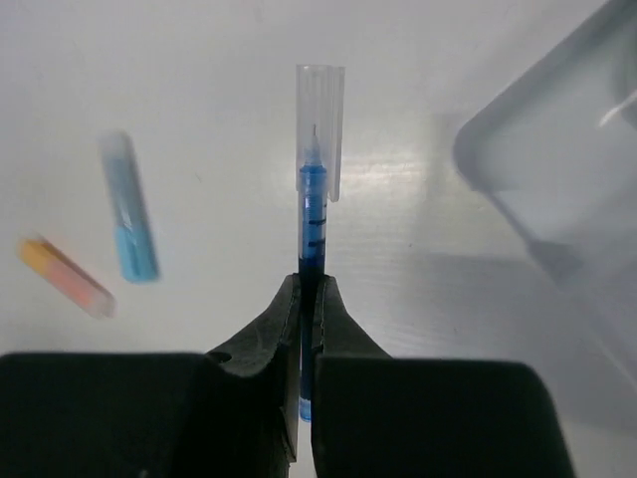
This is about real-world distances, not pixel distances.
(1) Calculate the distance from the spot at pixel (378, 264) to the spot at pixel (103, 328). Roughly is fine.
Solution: 29 centimetres.
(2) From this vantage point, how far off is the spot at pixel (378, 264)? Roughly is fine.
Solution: 23 centimetres.
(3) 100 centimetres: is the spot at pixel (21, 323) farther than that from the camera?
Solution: No.
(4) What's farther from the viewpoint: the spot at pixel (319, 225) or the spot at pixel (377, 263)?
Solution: The spot at pixel (377, 263).
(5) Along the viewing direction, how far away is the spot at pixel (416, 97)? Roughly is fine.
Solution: 21 centimetres.
